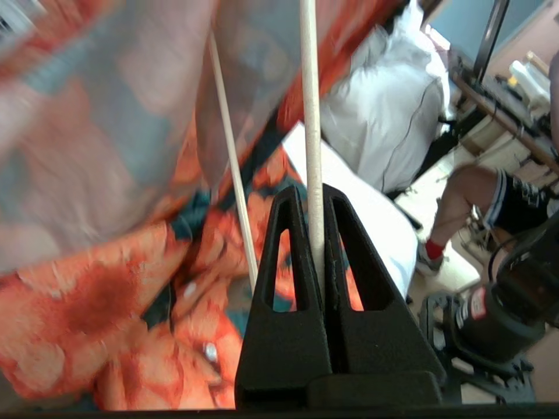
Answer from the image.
Measured from the camera, the surface at (408, 150) is 126 centimetres away.
Along the camera's viewing axis, the surface at (153, 320) is 33 centimetres out.
By my estimate, the surface at (471, 371) is 47 centimetres from the camera.
The distance between the lens and the surface at (420, 91) is 125 centimetres.
The depth of the surface at (404, 254) is 64 centimetres.
